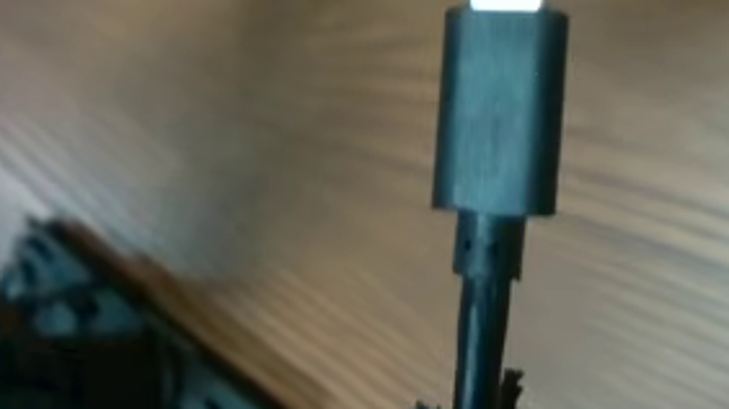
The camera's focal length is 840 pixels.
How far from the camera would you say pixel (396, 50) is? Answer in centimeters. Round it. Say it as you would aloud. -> forty-four centimetres
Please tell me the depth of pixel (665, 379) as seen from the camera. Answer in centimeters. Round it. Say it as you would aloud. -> thirty-five centimetres
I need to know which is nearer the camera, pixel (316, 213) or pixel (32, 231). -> pixel (316, 213)
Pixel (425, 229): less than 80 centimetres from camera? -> yes
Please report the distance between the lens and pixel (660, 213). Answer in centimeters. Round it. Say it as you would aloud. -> thirty-six centimetres
